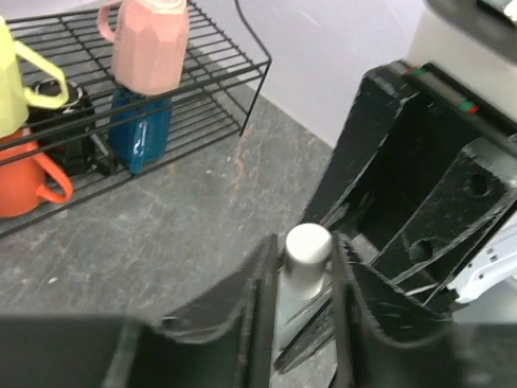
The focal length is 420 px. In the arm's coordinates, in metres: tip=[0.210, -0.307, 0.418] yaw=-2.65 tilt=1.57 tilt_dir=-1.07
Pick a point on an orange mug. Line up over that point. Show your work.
Orange mug: pixel (10, 190)
Spot straight below the gripper: (304, 243)
Error right in the picture ≈ -0.219 m
Error up in the picture ≈ 0.211 m
Picture right, in the arm's axes = (cos(yaw), sin(yaw)) = (cos(-2.65), sin(-2.65)) = (-0.882, -0.472)
Picture up, in the arm's axes = (-sin(yaw), cos(yaw)) = (0.472, -0.882)
Move = error right × picture right + error up × picture up = -0.219 × (-0.882, -0.472) + 0.211 × (0.472, -0.882) = (0.293, -0.083) m
Target = tip + move = (0.210, -0.307) + (0.293, -0.083) = (0.503, -0.390) m
Distance to move = √(0.293² + (-0.083)²) = 0.305 m
Lined up already (within 0.02 m)? 0.305 ≥ 0.02, so no
